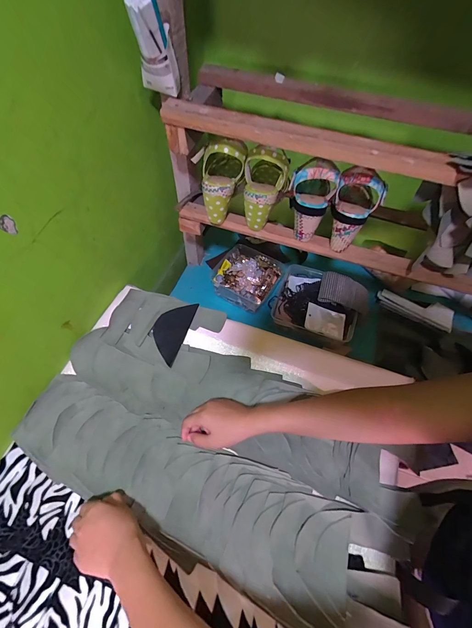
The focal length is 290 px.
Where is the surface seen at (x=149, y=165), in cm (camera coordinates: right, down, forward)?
(-18.0, -31.0, 61.1)

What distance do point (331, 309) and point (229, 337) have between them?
28.9 cm

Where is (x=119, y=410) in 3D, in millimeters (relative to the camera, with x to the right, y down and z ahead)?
(-199, 165, 501)

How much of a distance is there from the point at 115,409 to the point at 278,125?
0.53 meters

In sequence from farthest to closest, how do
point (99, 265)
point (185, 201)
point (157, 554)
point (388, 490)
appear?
point (185, 201), point (99, 265), point (388, 490), point (157, 554)

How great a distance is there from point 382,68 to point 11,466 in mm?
950

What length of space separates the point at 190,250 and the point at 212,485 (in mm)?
595

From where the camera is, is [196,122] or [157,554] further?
[196,122]

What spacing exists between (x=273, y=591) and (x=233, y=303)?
568 millimetres

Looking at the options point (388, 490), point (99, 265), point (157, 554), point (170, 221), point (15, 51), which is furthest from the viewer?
point (170, 221)

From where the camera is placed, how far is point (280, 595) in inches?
15.00

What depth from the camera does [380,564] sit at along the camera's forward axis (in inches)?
16.58

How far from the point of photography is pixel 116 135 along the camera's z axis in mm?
502

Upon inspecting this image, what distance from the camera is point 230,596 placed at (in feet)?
1.28

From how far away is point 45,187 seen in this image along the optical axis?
0.38 meters

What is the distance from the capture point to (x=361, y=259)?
580 mm

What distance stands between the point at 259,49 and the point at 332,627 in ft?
3.90

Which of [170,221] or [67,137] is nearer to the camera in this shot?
[67,137]

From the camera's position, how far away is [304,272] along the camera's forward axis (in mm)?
810

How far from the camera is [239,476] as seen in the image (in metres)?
0.46

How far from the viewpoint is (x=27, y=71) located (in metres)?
0.34

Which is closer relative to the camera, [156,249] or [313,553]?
[313,553]

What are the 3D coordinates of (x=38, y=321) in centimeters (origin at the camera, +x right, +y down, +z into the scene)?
(-30.7, 1.1, 45.6)
